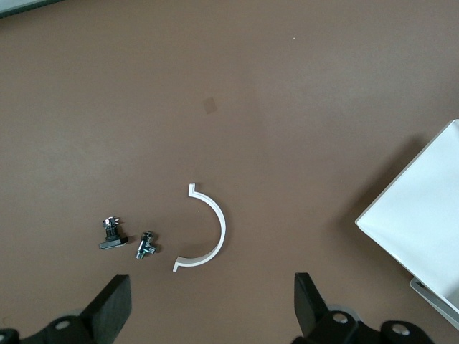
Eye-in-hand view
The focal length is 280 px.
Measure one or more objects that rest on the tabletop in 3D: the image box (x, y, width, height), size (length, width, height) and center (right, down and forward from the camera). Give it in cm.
small black metal connector: [99, 216, 29, 33], [6.3, 6.3, 1.9], [-25.7, 13.2, 60.5] cm
white curved plastic part: [173, 183, 53, 89], [19.3, 9.5, 1.7], [-5.7, 12.7, 59.3] cm

